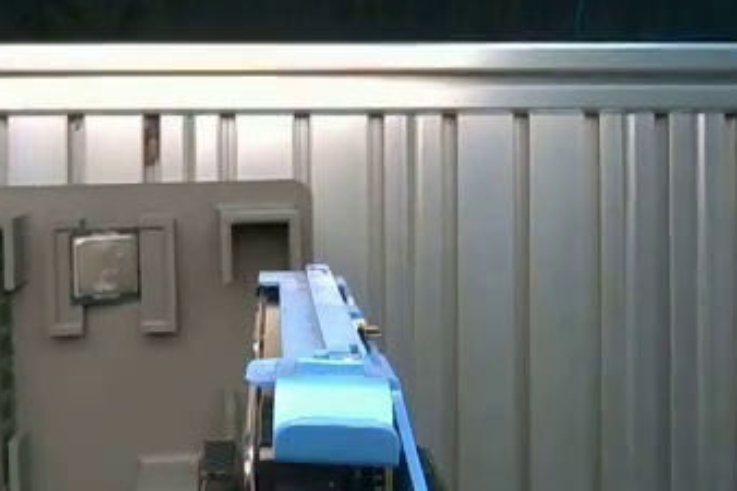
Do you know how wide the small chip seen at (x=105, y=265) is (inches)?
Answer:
Roughly 1.3 inches.
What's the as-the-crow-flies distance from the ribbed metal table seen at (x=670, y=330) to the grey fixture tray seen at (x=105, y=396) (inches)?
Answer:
Roughly 12.1 inches.
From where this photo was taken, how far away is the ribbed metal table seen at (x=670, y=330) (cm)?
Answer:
Roughly 47.2 centimeters.
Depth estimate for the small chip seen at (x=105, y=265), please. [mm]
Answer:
Roughly 439 millimeters.
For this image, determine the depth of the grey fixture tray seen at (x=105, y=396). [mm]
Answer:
Roughly 445 millimeters.
